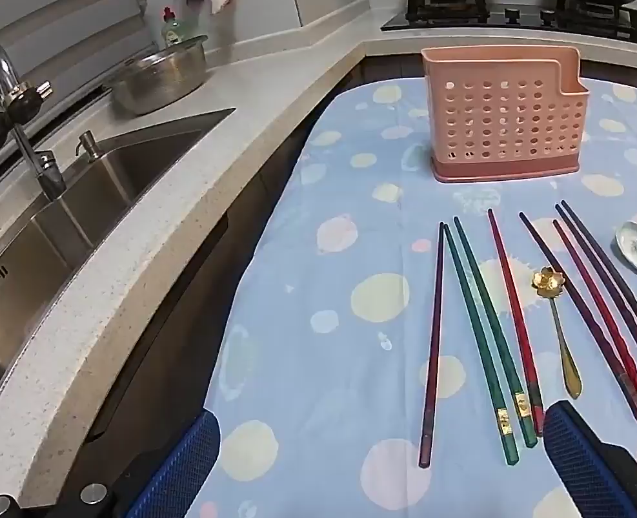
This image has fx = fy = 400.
(1) Checking: how far is the surface at 472,502 from my camera right now, in cm?
Solution: 19.6 centimetres from the camera.
(2) Compare the depth of the surface at 447,90 and the surface at 267,376. Which is farther?
Solution: That's the surface at 447,90.
(3) What's the distance to the surface at 101,205 from the camera position, in cm?
Solution: Close to 75.5 centimetres.
(4) Find the distance between the surface at 98,491 and the camera. (in cm)
Solution: Approximately 6.8 centimetres.
(5) Is the surface at 246,145 at less than 28 centimetres from the camera? Reply YES or NO.
Solution: NO
(6) Give the 3D distance separating the surface at 267,376 and the surface at 447,90. (in cm)
Solution: approx 32.0 centimetres
(7) How far does the surface at 254,142 lie from the point of view of this shot, in cm?
Solution: Approximately 50.5 centimetres.
